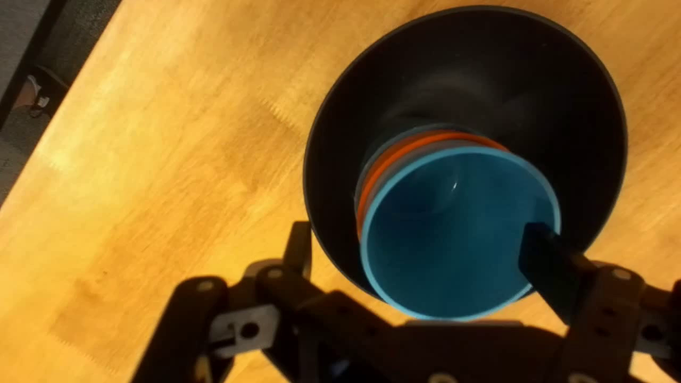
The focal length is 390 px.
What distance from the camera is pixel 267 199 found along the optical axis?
0.28m

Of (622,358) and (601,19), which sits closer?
(622,358)

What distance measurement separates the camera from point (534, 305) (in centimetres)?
31.0

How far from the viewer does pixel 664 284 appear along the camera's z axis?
30.3 cm

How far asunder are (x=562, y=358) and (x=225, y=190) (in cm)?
24.4

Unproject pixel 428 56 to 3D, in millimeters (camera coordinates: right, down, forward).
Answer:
(46, -74, 212)

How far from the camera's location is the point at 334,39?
0.806 feet

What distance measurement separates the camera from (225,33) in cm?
24.5

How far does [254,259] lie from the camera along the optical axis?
0.30 m

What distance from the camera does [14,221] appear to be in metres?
0.29

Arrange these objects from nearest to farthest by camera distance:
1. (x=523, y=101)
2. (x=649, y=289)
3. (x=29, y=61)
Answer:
(x=649, y=289)
(x=523, y=101)
(x=29, y=61)

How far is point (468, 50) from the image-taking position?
0.21 metres

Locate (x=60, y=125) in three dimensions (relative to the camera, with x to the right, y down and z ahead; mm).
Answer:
(-192, -46, 267)

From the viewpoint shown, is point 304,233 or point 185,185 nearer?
point 304,233

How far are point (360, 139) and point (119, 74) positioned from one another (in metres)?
0.16

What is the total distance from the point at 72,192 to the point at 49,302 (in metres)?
0.10

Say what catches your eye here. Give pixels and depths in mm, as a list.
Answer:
- light blue cup [452,239]: 220 mm

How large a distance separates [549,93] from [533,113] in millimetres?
20
